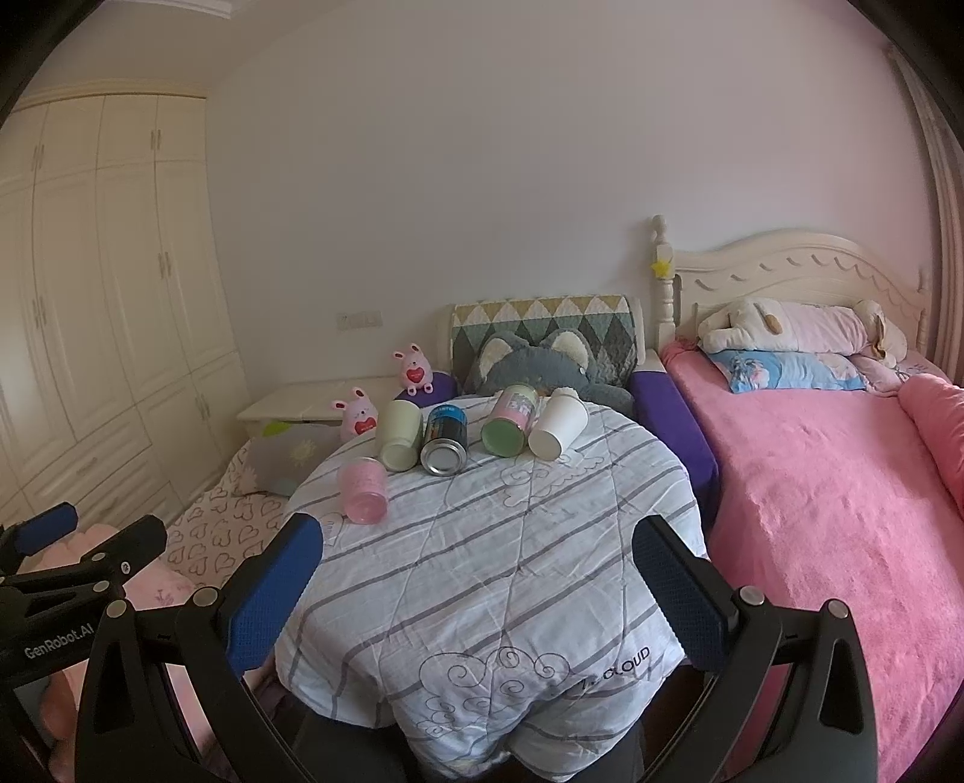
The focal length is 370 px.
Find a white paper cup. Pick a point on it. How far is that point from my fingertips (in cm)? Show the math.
Where the fingertips would meet: pixel (477, 515), depth ≈ 12.9 cm
White paper cup: pixel (564, 420), depth ≈ 52.6 cm
Ahead = object depth - fingertip depth = 52.6 - 12.9 = 39.7 cm
Right of the fingertips ≈ 12.8 cm
Down from the fingertips ≈ -2.7 cm
Total distance = √(ahead² + right² + down²) = √(39.7² + 12.8² + (-2.7)²) = 41.8 cm
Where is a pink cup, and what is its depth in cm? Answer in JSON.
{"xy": [363, 479], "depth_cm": 45.0}
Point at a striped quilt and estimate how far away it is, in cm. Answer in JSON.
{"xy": [493, 621], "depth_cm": 29.9}
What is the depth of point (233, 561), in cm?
95.8
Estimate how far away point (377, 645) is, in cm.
28.9
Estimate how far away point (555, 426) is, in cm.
51.6
